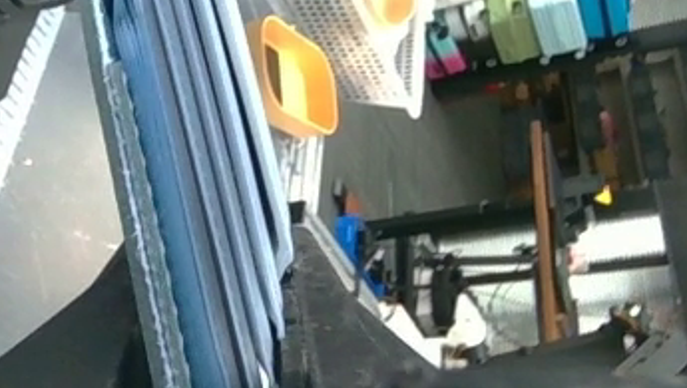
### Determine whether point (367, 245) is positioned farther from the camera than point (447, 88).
no

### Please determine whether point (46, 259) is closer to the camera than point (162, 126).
no

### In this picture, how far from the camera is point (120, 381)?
The camera is 7.8 centimetres from point (120, 381).

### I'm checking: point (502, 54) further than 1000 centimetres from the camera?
no

